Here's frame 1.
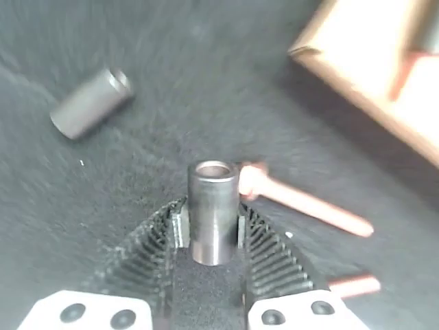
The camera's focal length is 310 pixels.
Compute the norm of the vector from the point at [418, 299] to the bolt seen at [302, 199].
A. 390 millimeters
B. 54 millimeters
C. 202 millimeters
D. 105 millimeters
D.
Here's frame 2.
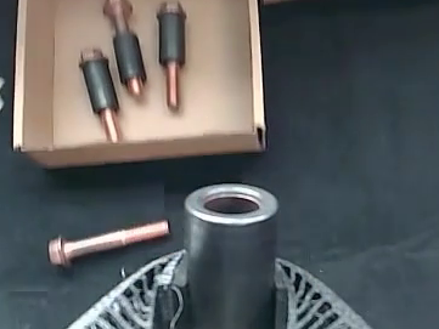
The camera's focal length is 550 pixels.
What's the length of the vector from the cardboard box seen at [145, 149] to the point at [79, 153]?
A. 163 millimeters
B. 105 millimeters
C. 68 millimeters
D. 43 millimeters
D.
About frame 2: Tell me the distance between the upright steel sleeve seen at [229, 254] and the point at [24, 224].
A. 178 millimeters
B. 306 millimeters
B.
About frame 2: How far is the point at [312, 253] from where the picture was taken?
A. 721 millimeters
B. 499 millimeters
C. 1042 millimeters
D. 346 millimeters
D.
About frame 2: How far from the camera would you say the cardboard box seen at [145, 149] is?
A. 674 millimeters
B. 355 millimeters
B.
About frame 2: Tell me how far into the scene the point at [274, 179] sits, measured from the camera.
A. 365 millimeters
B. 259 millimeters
A.
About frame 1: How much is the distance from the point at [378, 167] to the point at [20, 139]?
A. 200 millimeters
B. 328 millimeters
A.
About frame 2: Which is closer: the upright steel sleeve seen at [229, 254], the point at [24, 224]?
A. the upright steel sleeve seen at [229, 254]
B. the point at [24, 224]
A.
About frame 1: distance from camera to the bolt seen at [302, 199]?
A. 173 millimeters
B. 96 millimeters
A.
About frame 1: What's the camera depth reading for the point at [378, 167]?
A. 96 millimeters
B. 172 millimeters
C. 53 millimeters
B.
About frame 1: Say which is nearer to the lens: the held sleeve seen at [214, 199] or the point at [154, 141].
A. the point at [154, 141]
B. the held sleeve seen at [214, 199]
B.
